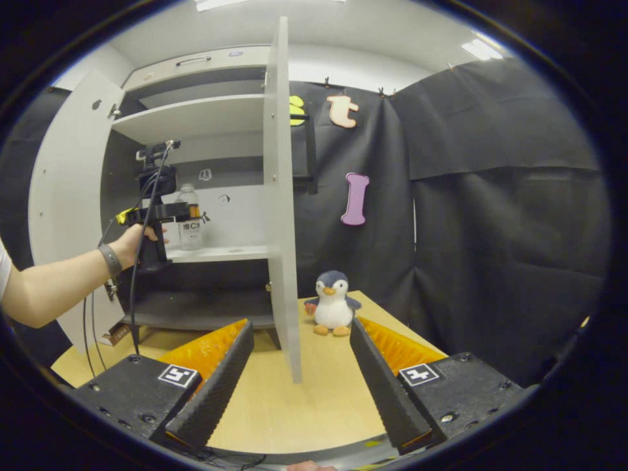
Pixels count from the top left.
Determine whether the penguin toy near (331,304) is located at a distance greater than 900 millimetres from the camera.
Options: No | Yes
No
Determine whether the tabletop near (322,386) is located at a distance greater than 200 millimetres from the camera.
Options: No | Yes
Yes
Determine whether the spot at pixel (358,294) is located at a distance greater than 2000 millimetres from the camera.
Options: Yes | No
No
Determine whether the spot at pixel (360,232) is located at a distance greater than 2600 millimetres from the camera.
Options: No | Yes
No
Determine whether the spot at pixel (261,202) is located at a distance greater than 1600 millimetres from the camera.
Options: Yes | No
No
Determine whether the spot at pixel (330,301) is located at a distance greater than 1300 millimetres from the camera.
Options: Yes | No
No
